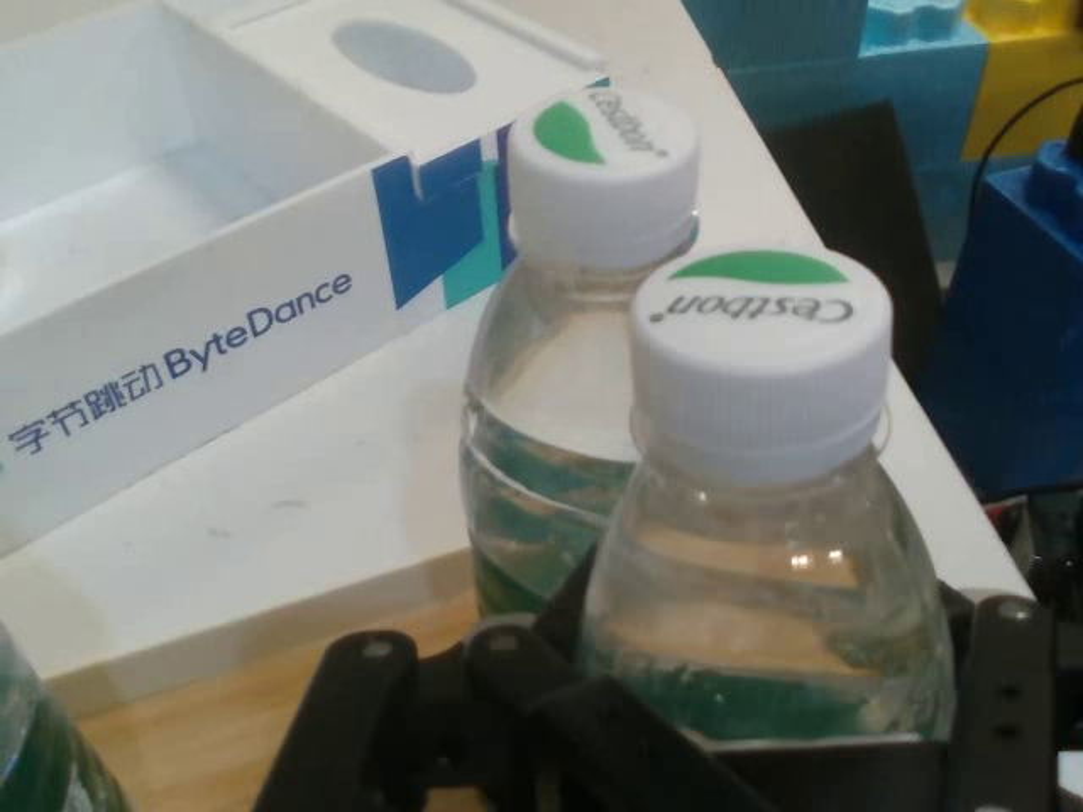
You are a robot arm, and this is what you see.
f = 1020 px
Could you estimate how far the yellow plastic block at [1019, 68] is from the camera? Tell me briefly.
About 116.7 cm.
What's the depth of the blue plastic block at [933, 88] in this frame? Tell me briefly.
Maybe 116.4 cm.
